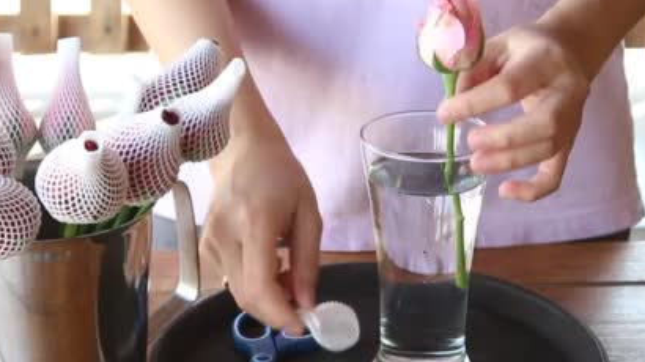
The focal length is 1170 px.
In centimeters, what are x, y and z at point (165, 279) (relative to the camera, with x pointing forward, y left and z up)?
(92, 12, -8)

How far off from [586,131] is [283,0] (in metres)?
0.30

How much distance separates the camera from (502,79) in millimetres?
709

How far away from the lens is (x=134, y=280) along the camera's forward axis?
2.26ft

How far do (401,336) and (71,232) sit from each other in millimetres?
215

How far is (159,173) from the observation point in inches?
24.4

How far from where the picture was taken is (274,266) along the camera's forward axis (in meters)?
0.71

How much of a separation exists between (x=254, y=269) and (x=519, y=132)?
0.18m

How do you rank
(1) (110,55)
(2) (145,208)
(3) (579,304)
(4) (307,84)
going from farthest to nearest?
(1) (110,55) → (4) (307,84) → (3) (579,304) → (2) (145,208)

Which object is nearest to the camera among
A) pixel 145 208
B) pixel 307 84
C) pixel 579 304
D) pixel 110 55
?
pixel 145 208

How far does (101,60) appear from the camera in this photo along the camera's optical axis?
351 cm

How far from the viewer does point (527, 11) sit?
40.6 inches

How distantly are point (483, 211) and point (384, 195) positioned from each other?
0.36 metres

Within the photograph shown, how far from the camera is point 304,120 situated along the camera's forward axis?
1044mm

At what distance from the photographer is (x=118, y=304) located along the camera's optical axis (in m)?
0.68

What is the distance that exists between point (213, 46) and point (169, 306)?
0.24 m

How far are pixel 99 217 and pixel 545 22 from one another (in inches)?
14.3

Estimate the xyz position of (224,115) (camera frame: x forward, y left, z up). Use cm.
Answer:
(64, 5, 4)

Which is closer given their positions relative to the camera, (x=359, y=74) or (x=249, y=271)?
(x=249, y=271)

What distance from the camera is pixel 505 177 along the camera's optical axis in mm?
1047

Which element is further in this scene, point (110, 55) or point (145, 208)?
point (110, 55)

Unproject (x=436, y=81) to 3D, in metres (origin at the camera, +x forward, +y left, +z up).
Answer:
(1.03, -0.10, 0.09)

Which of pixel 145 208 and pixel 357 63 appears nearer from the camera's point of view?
pixel 145 208
